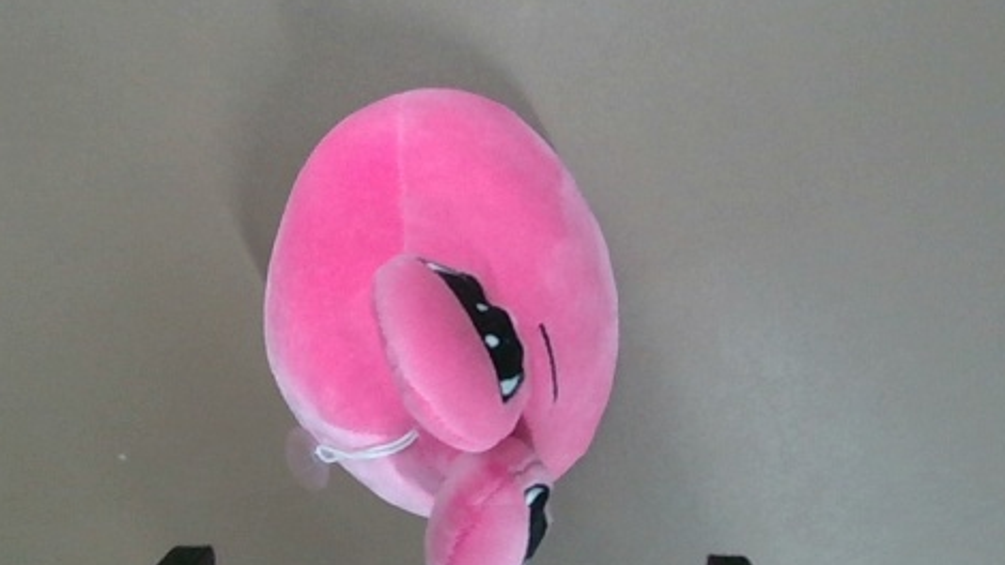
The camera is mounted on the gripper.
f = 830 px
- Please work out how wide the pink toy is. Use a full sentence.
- From the image, the width of the pink toy is estimated at 15.1 cm.
